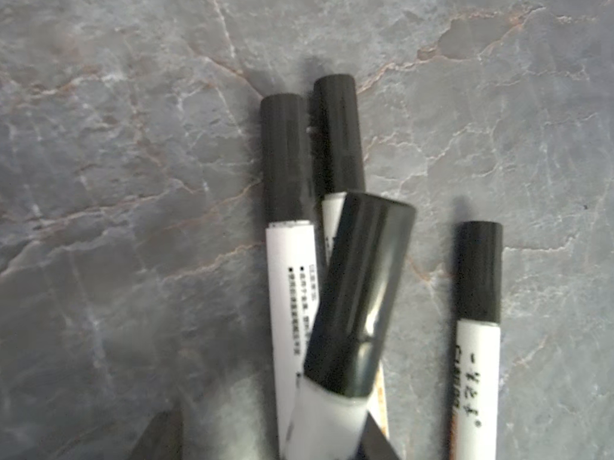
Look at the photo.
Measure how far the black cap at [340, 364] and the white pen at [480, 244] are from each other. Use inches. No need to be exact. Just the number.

4

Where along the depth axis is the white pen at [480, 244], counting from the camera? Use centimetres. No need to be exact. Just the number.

15

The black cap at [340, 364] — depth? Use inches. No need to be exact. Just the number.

3

